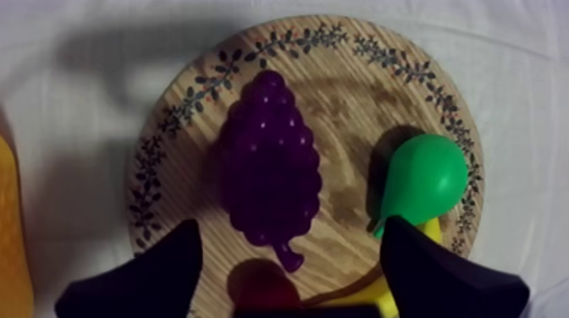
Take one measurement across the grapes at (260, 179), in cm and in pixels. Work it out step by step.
Real span: about 7.2 cm
Edge pixels: (220, 200), (317, 151)
Span in the image = sqrt((317 - 220)^2 + (200 - 151)^2) = 109 px
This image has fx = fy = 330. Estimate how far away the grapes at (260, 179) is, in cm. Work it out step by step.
Distance from the camera = focal length * real span / span in the image = 330 * 7.2 / 109 = 21.8 cm
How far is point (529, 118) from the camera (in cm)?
31.1
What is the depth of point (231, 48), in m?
0.229
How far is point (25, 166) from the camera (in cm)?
21.3
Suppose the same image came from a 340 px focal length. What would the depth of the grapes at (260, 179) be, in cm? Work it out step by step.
Distance from the camera = focal length * real span / span in the image = 340 * 7.2 / 109 = 22.5 cm
